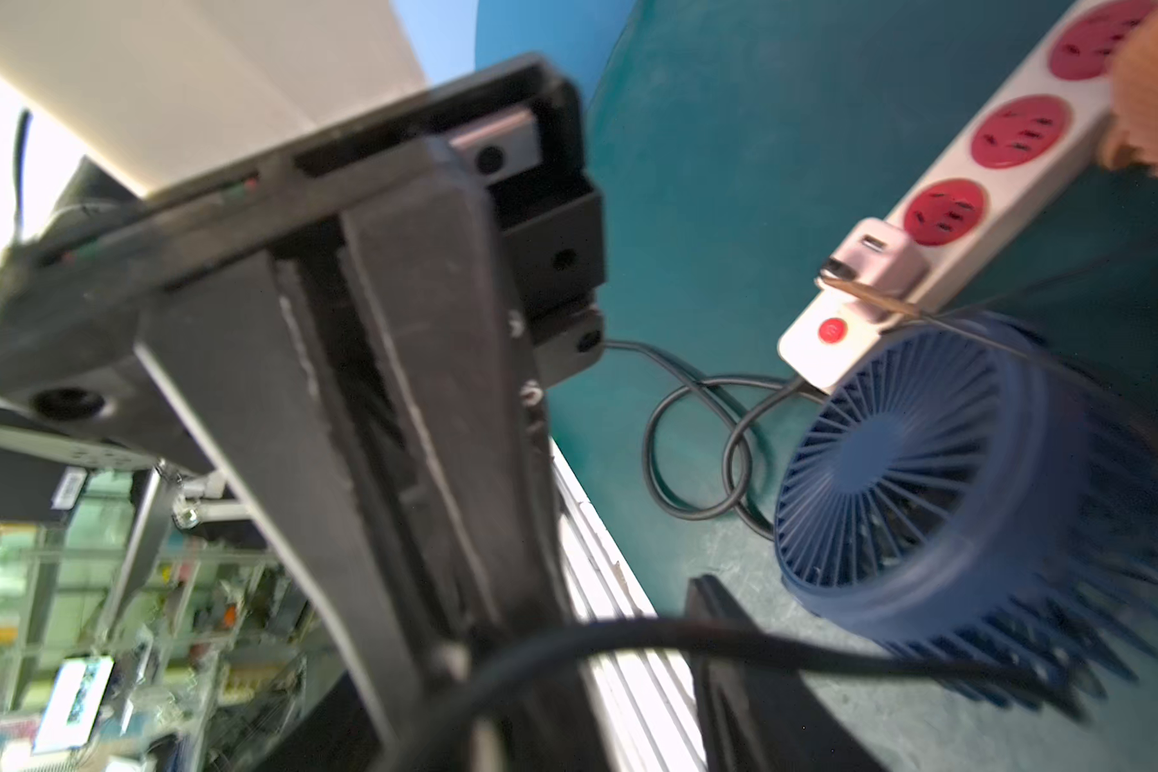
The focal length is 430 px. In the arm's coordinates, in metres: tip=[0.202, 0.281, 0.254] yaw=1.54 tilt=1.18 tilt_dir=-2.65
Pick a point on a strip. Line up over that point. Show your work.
Strip: pixel (985, 172)
Going straight down, the gripper lands at: (833, 620)
Gap right in the picture ≈ 0.102 m
Gap up in the picture ≈ 0.198 m
Picture right, in the arm's axes = (cos(yaw), sin(yaw)) = (cos(1.54), sin(1.54)) = (0.031, 1.000)
Picture up, in the arm's axes = (-sin(yaw), cos(yaw)) = (-1.000, 0.031)
Move = gap right × picture right + gap up × picture up = 0.102 × (0.031, 1.000) + 0.198 × (-1.000, 0.031) = (-0.195, 0.108) m
Target = tip + move = (0.202, 0.281) + (-0.195, 0.108) = (0.007, 0.389) m
Distance to move = √((-0.195)² + 0.108²) = 0.223 m
Already lined up (within 0.02 m)? 0.223 ≥ 0.02, so no
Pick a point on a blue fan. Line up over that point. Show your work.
Blue fan: pixel (924, 480)
Going straight down, the gripper lands at: (833, 620)
Gap right in the picture ≈ 0.045 m
Gap up in the picture ≈ 0.044 m
Picture right, in the arm's axes = (cos(yaw), sin(yaw)) = (cos(1.54), sin(1.54)) = (0.031, 1.000)
Picture up, in the arm's axes = (-sin(yaw), cos(yaw)) = (-1.000, 0.031)
Move = gap right × picture right + gap up × picture up = 0.045 × (0.031, 1.000) + 0.044 × (-1.000, 0.031) = (-0.043, 0.046) m
Target = tip + move = (0.202, 0.281) + (-0.043, 0.046) = (0.159, 0.327) m
Distance to move = √((-0.043)² + 0.046²) = 0.063 m
Already lined up (within 0.02 m)? 0.063 ≥ 0.02, so no
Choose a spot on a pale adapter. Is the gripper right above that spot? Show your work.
Pale adapter: pixel (876, 262)
Going straight down, the gripper lands at: (833, 620)
Gap right in the picture ≈ 0.050 m
Gap up in the picture ≈ 0.155 m
Picture right, in the arm's axes = (cos(yaw), sin(yaw)) = (cos(1.54), sin(1.54)) = (0.031, 1.000)
Picture up, in the arm's axes = (-sin(yaw), cos(yaw)) = (-1.000, 0.031)
Move = gap right × picture right + gap up × picture up = 0.050 × (0.031, 1.000) + 0.155 × (-1.000, 0.031) = (-0.153, 0.055) m
Target = tip + move = (0.202, 0.281) + (-0.153, 0.055) = (0.049, 0.336) m
Distance to move = √((-0.153)² + 0.055²) = 0.163 m
Lined up (within 0.02 m)? 0.163 ≥ 0.02, so no
